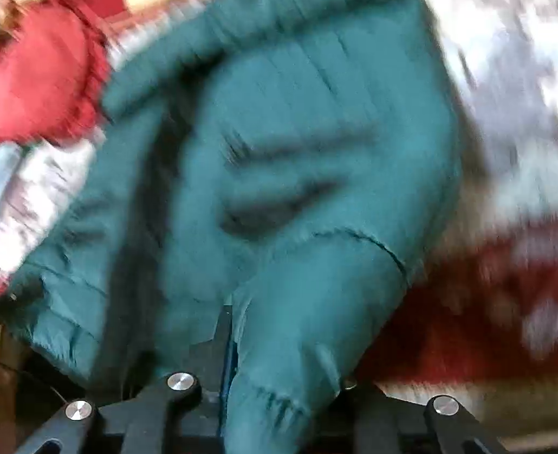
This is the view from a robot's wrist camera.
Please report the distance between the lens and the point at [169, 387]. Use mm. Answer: Estimated at 77 mm.
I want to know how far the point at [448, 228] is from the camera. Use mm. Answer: Roughly 162 mm.
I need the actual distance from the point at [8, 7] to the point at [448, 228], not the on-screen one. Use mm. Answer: The distance is about 1050 mm.
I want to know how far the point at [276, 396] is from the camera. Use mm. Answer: 69 mm, roughly.
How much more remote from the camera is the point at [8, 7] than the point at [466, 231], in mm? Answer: 362 mm farther.
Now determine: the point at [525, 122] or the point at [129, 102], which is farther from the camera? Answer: The point at [129, 102] is deeper.
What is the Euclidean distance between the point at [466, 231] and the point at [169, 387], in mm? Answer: Around 155 mm.
